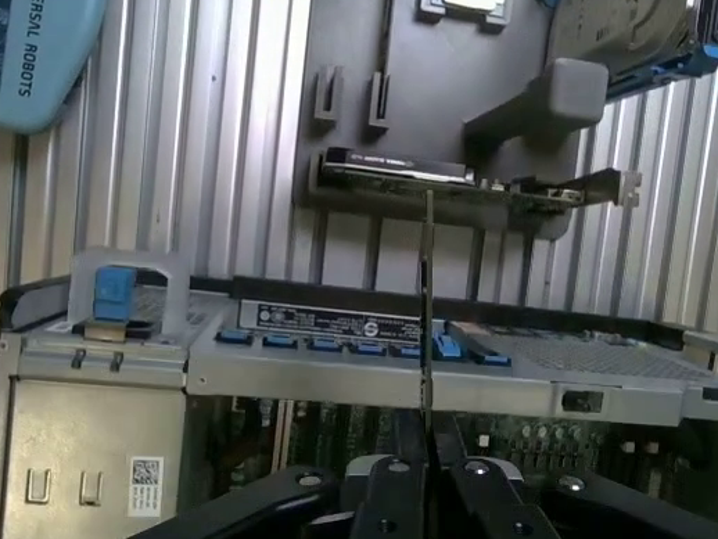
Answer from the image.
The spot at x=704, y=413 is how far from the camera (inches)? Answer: 10.6 in
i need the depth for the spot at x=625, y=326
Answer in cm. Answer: 40.7 cm
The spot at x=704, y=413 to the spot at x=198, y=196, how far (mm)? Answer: 331 mm
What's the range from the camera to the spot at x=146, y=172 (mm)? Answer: 374 mm
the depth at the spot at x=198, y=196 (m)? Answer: 0.380 m
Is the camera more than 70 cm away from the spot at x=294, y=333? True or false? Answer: false
